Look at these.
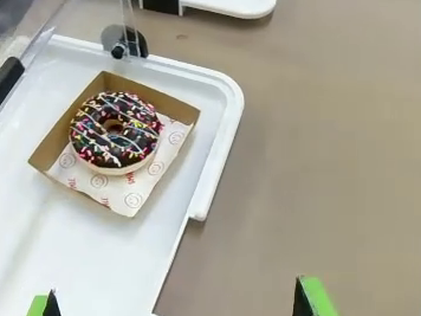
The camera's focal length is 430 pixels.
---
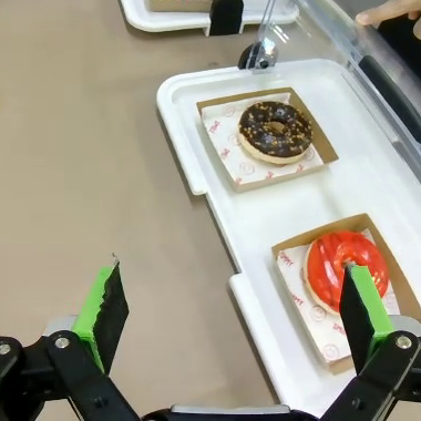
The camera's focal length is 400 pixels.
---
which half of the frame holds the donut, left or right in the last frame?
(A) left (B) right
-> B
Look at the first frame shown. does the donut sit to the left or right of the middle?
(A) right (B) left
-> B
